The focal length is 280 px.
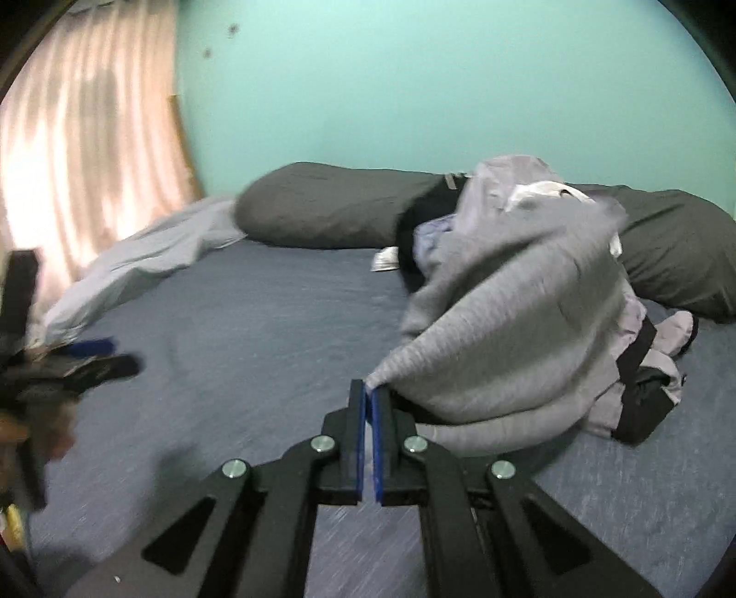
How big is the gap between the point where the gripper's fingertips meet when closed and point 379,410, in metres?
0.027

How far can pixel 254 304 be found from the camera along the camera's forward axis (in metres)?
0.613

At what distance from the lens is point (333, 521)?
224 millimetres

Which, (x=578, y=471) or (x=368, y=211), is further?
(x=368, y=211)

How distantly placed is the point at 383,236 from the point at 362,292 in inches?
7.38

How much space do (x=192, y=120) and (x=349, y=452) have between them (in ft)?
6.622

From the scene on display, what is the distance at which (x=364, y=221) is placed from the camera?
0.695 metres

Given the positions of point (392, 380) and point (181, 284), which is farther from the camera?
point (181, 284)

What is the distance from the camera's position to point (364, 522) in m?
0.221

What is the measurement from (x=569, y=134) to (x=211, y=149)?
1716 mm

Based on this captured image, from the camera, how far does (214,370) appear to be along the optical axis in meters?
0.432

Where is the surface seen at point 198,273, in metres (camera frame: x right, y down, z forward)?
(-0.570, -0.146, 0.834)

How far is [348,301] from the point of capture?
22.10 inches

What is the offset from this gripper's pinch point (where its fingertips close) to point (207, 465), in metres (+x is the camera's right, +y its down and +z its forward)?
(-0.202, 0.151, 0.150)

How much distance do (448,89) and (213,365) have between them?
3.180 feet

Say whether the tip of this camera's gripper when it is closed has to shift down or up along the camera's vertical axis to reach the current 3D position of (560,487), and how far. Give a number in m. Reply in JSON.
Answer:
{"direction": "down", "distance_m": 0.146}

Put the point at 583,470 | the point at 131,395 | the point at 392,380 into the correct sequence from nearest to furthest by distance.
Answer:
the point at 392,380
the point at 583,470
the point at 131,395

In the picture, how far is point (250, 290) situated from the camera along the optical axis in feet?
2.201

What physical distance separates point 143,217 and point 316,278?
1.459 meters

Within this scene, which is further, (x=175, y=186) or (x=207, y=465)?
(x=175, y=186)

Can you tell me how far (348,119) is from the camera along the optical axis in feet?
2.809

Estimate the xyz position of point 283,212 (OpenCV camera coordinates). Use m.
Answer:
(-0.260, -0.326, 0.819)

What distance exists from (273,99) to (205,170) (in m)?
0.738

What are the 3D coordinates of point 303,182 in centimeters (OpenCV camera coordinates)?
(-20.9, -44.3, 84.7)

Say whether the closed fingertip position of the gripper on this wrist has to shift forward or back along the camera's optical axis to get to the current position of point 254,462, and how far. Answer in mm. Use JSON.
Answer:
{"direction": "forward", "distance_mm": 156}

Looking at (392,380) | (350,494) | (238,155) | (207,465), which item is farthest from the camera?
(238,155)

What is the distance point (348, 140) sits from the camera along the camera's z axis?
904mm
